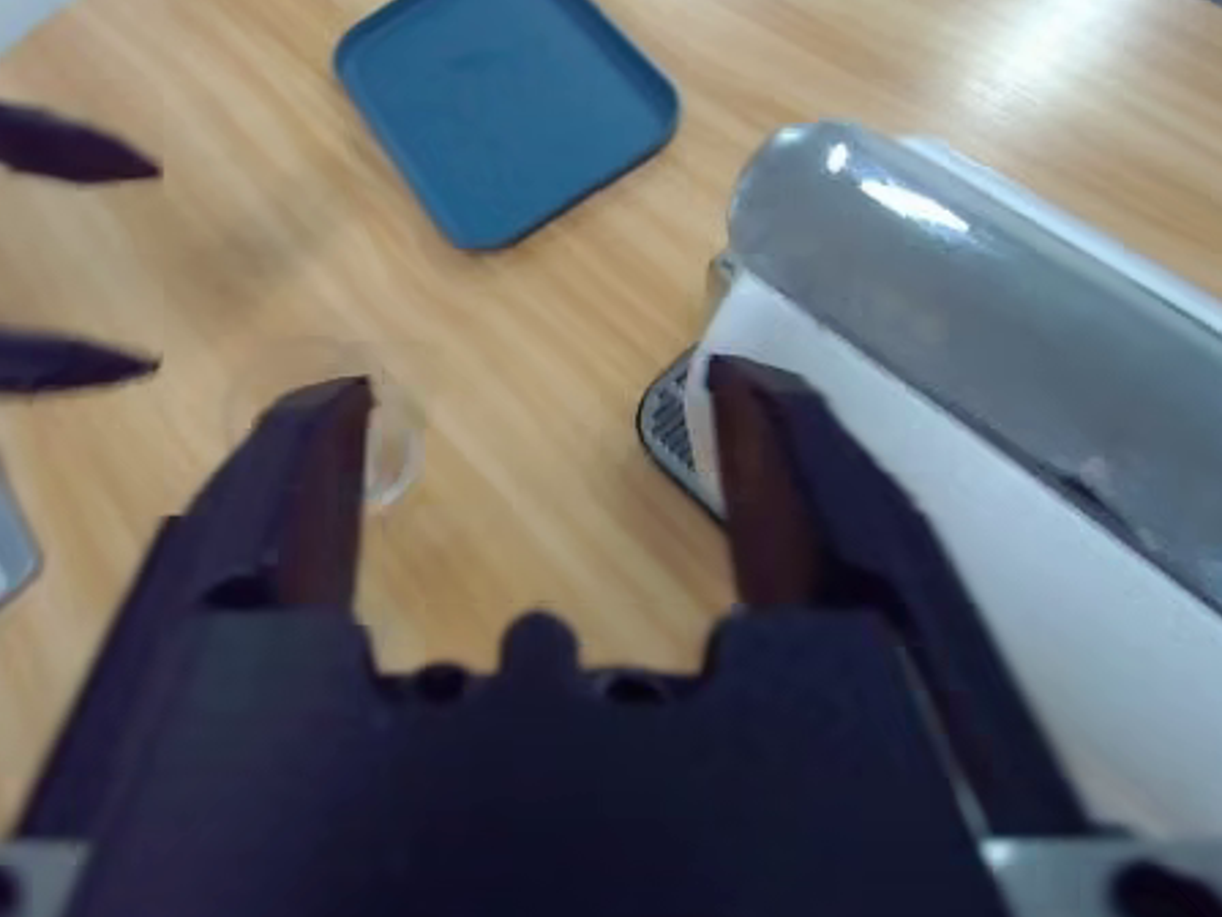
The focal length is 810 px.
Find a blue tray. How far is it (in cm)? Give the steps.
Position in the image: (508, 99)
Edge pixels: (394, 159), (610, 22)
Apparent size = √((610 - 394)² + (159 - 22)²) = 256 px
True size ≈ 16.9 cm
Depth = focal length × true size / apparent size = 810 × 16.9 / 256 = 53.5 cm
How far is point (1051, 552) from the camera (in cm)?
16.2
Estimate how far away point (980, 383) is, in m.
0.169
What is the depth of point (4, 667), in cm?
45.5
